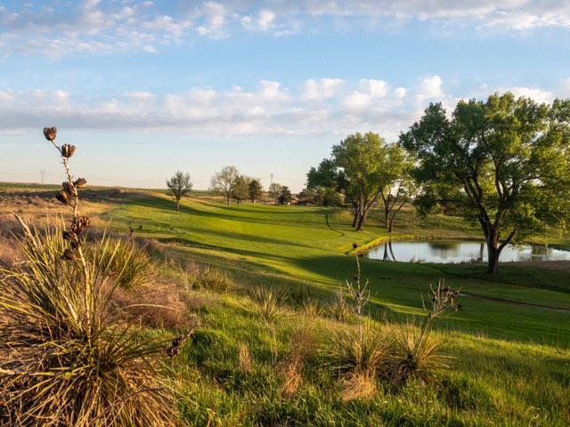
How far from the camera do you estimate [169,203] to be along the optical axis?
67.4m

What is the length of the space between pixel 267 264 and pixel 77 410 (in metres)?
20.0

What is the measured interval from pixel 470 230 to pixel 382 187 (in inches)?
860

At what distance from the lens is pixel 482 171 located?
30.3 metres

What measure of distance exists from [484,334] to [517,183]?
67.0 ft

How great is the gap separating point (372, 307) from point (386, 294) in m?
6.67

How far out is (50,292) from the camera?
12.3 feet

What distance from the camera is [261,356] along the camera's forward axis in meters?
5.78

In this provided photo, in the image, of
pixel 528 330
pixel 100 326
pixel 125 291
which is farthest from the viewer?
pixel 528 330

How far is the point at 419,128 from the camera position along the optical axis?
3047 cm

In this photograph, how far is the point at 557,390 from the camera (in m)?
5.00

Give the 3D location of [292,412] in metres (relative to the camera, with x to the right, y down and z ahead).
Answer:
(0.08, 2.08, 4.20)

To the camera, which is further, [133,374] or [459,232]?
[459,232]

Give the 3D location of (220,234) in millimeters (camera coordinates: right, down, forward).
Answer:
(-6226, 2018, 38656)

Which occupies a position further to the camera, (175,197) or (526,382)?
(175,197)

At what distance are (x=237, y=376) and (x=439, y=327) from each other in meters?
7.17

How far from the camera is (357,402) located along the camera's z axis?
4.34 m

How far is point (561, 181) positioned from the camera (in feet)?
84.6

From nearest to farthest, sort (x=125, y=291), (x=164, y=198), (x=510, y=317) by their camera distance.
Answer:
(x=125, y=291)
(x=510, y=317)
(x=164, y=198)

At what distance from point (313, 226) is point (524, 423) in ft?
190

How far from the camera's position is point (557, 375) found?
19.4 feet

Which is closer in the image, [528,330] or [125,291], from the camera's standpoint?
[125,291]

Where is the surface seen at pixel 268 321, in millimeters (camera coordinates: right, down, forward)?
(-326, 2139, 7926)
